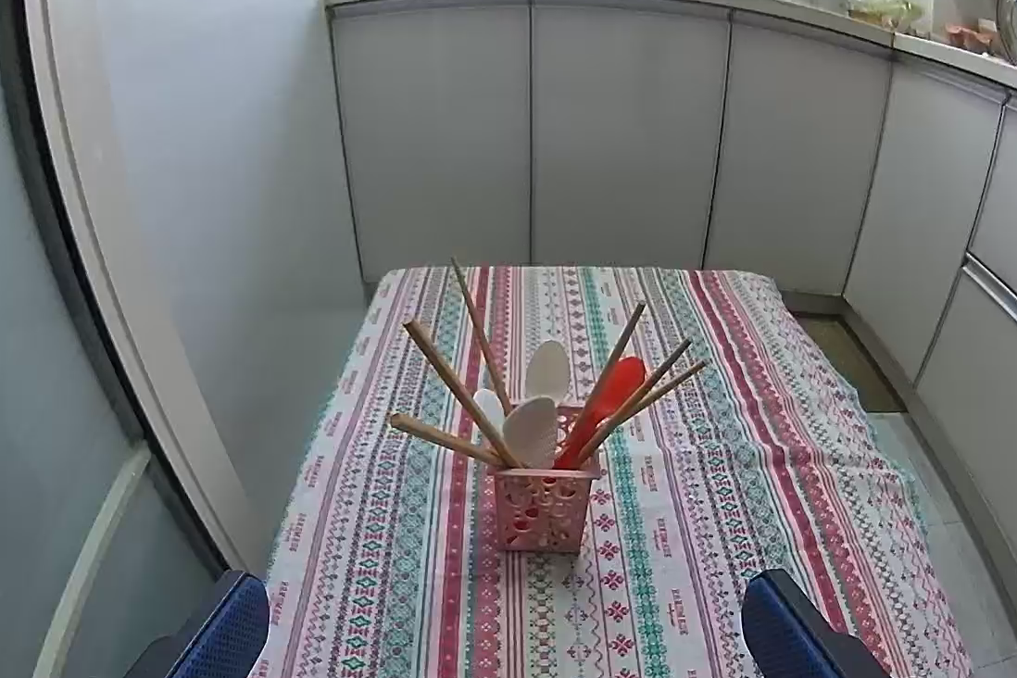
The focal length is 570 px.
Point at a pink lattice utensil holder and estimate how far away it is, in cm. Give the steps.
Location: (538, 504)
Opposite edges: (495, 512), (589, 503)
Apparent size = √((589 − 495)² + (512 − 503)²) = 94 px
True size ≈ 7.1 cm
Depth = focal length × true size / apparent size = 570 × 7.1 / 94 = 43.1 cm
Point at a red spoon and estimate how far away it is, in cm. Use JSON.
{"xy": [626, 374], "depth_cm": 36.9}
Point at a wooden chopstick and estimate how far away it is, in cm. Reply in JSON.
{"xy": [435, 357], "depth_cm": 33.1}
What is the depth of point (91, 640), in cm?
29.2
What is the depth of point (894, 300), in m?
1.053
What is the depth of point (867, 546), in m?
0.441
